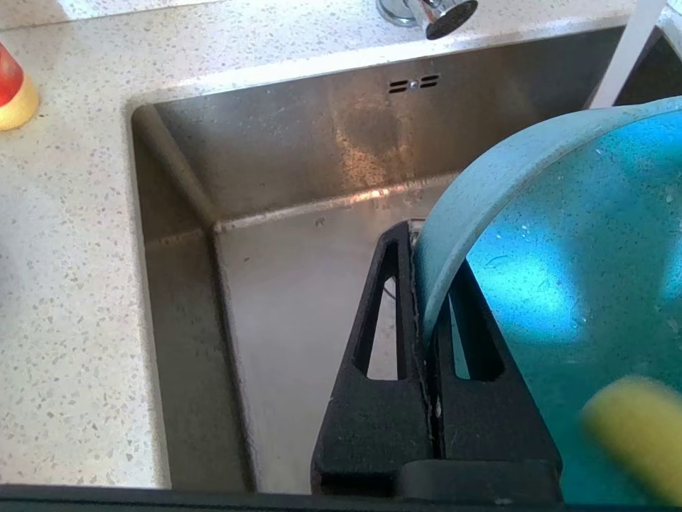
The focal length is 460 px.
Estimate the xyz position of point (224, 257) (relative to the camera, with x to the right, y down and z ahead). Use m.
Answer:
(-0.135, 0.002, 0.553)

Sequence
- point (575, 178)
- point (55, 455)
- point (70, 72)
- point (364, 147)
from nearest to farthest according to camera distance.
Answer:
point (575, 178)
point (55, 455)
point (70, 72)
point (364, 147)

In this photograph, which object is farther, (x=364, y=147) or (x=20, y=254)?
(x=364, y=147)

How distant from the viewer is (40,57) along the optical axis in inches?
15.34

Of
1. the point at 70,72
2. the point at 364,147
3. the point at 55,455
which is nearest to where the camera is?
the point at 55,455

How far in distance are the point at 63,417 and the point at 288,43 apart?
1.082ft

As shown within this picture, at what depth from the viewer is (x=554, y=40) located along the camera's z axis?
1.391ft

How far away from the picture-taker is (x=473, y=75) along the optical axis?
44.3 centimetres

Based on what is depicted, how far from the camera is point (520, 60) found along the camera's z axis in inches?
17.30

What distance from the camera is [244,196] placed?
0.53 meters

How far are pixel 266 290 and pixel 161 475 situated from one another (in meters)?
0.28

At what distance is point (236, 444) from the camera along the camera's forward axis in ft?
1.49

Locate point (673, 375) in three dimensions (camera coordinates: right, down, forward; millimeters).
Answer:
(125, 45, 164)

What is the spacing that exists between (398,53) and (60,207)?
29.4 cm

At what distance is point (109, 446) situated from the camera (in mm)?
276

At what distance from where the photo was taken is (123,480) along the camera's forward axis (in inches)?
10.67

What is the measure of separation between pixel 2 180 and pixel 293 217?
29.5 centimetres

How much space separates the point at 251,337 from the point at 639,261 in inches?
16.62

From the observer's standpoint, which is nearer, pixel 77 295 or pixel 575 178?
pixel 575 178

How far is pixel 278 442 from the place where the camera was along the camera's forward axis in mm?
482

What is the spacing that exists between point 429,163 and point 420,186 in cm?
3.8

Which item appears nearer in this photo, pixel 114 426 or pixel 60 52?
pixel 114 426

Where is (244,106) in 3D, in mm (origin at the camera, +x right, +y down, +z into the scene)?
(-84, -131, 414)
